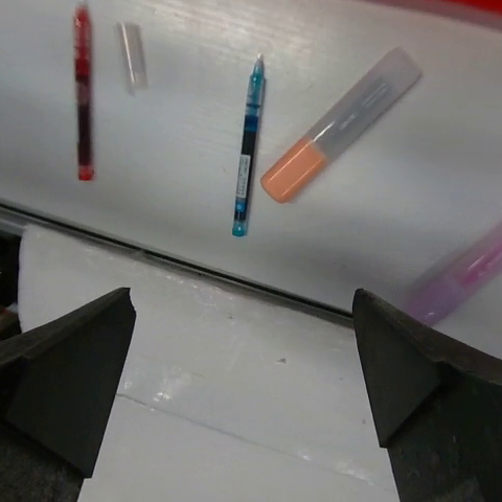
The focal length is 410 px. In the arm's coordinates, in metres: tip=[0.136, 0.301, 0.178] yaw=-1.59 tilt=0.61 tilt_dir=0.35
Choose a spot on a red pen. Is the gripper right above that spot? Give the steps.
Red pen: pixel (83, 20)
Going straight down, the gripper lands at: (305, 210)
Error right in the picture ≈ -0.152 m
Error up in the picture ≈ 0.127 m
Picture right, in the arm's axes = (cos(yaw), sin(yaw)) = (cos(-1.59), sin(-1.59)) = (-0.019, -1.000)
Picture up, in the arm's axes = (-sin(yaw), cos(yaw)) = (1.000, -0.019)
Move = error right × picture right + error up × picture up = -0.152 × (-0.019, -1.000) + 0.127 × (1.000, -0.019) = (0.130, 0.150) m
Target = tip + move = (0.136, 0.301) + (0.130, 0.150) = (0.266, 0.451) m
Length of the move = √(0.130² + 0.150²) = 0.198 m
Lined up (within 0.02 m)? 0.198 ≥ 0.02, so no
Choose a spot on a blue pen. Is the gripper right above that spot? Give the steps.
Blue pen: pixel (256, 81)
Going straight down, the gripper lands at: (305, 210)
Error right in the picture ≈ -0.033 m
Error up in the picture ≈ 0.085 m
Picture right, in the arm's axes = (cos(yaw), sin(yaw)) = (cos(-1.59), sin(-1.59)) = (-0.019, -1.000)
Picture up, in the arm's axes = (-sin(yaw), cos(yaw)) = (1.000, -0.019)
Move = error right × picture right + error up × picture up = -0.033 × (-0.019, -1.000) + 0.085 × (1.000, -0.019) = (0.086, 0.031) m
Target = tip + move = (0.136, 0.301) + (0.086, 0.031) = (0.222, 0.332) m
Length of the move = √(0.086² + 0.031²) = 0.091 m
Lined up (within 0.02 m)? 0.091 ≥ 0.02, so no
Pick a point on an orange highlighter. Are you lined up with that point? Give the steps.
Orange highlighter: pixel (391, 77)
Going straight down, the gripper lands at: (305, 210)
Error right in the picture ≈ 0.051 m
Error up in the picture ≈ 0.087 m
Picture right, in the arm's axes = (cos(yaw), sin(yaw)) = (cos(-1.59), sin(-1.59)) = (-0.019, -1.000)
Picture up, in the arm's axes = (-sin(yaw), cos(yaw)) = (1.000, -0.019)
Move = error right × picture right + error up × picture up = 0.051 × (-0.019, -1.000) + 0.087 × (1.000, -0.019) = (0.086, -0.053) m
Target = tip + move = (0.136, 0.301) + (0.086, -0.053) = (0.222, 0.248) m
Length of the move = √(0.086² + (-0.053)²) = 0.101 m
Lined up (within 0.02 m)? 0.101 ≥ 0.02, so no
